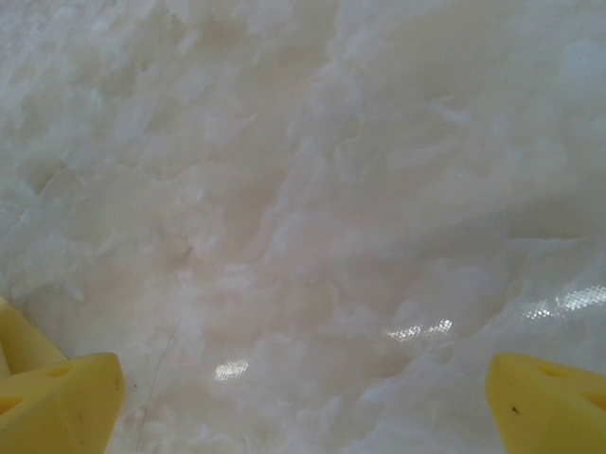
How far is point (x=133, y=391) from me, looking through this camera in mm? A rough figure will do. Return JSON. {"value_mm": 194}
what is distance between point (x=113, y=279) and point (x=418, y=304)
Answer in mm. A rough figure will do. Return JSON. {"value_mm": 168}
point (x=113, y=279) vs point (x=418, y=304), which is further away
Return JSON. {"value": "point (x=113, y=279)"}
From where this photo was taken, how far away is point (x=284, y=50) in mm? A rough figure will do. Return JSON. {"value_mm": 196}
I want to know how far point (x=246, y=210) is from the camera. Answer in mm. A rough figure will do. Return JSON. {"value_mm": 187}
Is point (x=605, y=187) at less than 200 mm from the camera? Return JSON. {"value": true}
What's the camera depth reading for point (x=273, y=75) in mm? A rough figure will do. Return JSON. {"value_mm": 196}
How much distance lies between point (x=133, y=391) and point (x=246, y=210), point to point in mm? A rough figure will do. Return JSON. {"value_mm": 113}
